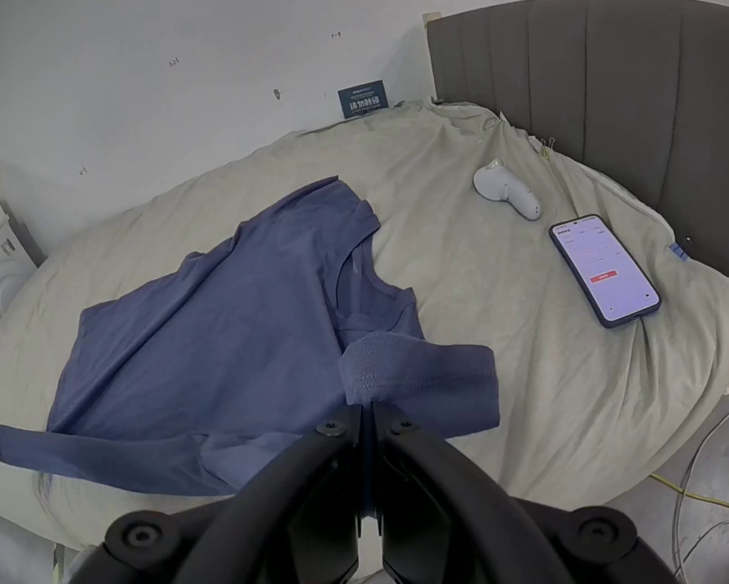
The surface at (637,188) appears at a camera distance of 29.8 cm.
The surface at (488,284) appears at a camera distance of 33.1 cm.
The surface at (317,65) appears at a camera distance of 94.6 cm.
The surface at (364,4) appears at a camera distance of 80.9 cm.
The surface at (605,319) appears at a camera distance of 25.2 cm.
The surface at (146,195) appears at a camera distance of 113.3 cm.
